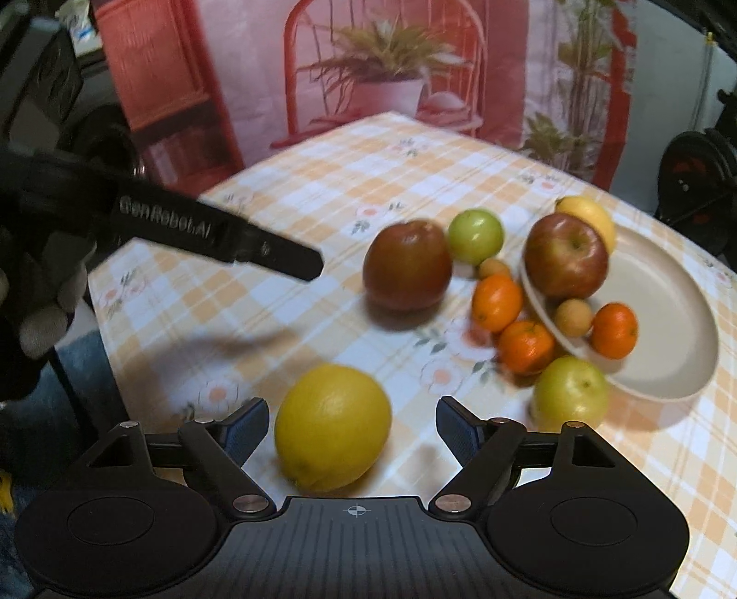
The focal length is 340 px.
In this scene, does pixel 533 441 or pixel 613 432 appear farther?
pixel 613 432

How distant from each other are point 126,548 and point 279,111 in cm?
70.4

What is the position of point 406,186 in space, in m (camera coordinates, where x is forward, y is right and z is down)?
(0.364, 0.060, -0.153)

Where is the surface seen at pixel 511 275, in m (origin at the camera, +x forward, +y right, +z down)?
(0.231, 0.116, -0.034)

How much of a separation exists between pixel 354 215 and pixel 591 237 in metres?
0.223

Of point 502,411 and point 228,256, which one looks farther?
point 502,411

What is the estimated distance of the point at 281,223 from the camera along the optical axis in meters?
0.341

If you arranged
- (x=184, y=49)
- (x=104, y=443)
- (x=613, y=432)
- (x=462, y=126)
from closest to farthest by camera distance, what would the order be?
(x=104, y=443)
(x=613, y=432)
(x=184, y=49)
(x=462, y=126)

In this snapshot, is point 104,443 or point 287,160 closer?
point 104,443

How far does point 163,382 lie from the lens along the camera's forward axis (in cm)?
22.9

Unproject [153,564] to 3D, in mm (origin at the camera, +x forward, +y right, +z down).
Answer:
(36, -31, 37)

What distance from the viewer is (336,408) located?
5.80 inches

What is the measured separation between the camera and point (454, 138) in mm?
463

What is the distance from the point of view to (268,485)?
0.175m

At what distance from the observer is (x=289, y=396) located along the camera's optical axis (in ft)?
0.516

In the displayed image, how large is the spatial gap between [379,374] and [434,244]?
90 millimetres

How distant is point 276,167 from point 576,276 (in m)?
0.403

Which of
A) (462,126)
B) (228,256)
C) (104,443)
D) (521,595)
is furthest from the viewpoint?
(462,126)

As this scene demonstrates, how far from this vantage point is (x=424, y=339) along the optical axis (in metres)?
0.228

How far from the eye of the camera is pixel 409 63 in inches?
20.56

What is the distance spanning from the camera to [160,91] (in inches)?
18.24

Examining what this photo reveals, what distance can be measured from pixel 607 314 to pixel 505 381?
84 mm

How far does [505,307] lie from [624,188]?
57.04 inches
